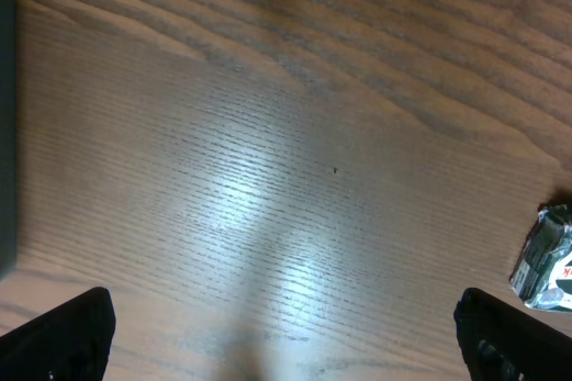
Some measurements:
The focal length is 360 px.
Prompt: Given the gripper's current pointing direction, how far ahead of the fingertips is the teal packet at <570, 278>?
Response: 9.9 cm

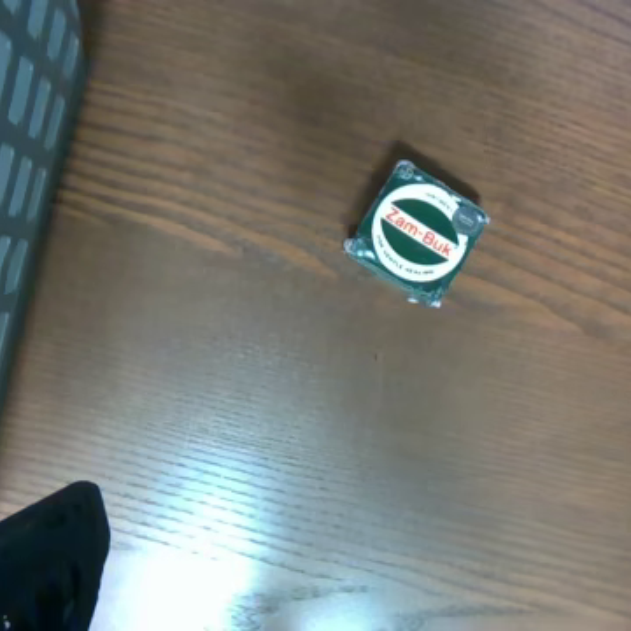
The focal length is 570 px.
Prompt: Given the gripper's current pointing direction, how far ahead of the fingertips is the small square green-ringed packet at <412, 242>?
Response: 23.9 cm

